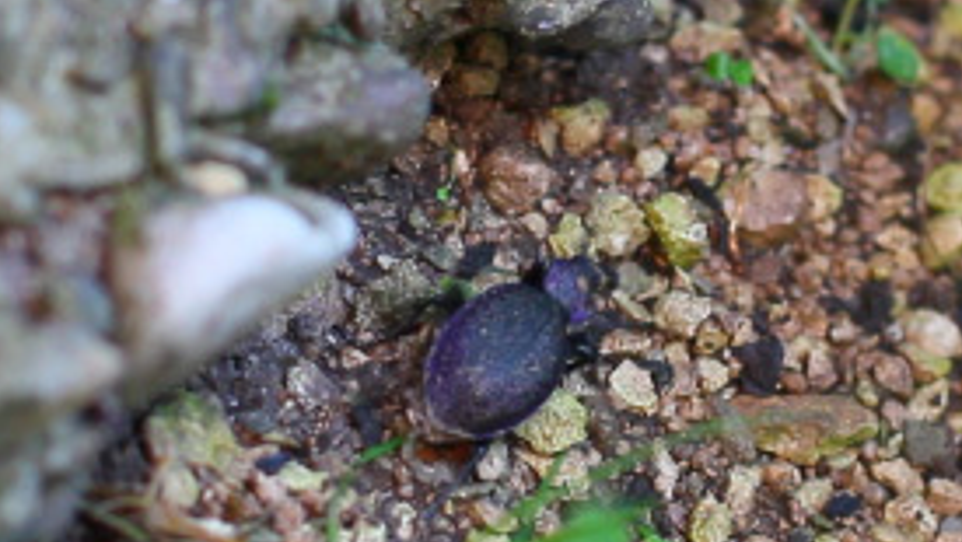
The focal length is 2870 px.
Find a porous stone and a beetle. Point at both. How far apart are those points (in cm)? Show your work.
Porous stone: at (344, 113), depth ≈ 30.4 cm
Beetle: at (508, 351), depth ≈ 33.4 cm
Gap in the image plane ≈ 3.0 cm
Depth gap = 33.4 - 30.4 = 3.0 cm
Total distance = √(gap in the image plane² + depth gap²) = √(3.0² + 3.0²) = 4.2 cm
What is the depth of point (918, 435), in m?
0.364
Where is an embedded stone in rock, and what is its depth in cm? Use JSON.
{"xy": [222, 271], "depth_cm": 27.8}
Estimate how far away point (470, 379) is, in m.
0.331
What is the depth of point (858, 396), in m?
0.363
